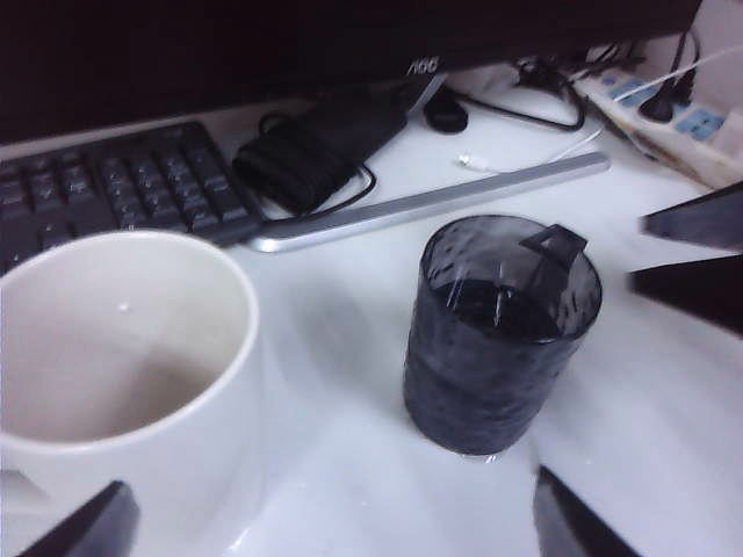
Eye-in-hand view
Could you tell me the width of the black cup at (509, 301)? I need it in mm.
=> About 67 millimeters.
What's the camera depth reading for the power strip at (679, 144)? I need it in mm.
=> About 462 millimeters.
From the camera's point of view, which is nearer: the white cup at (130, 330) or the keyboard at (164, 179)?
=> The white cup.
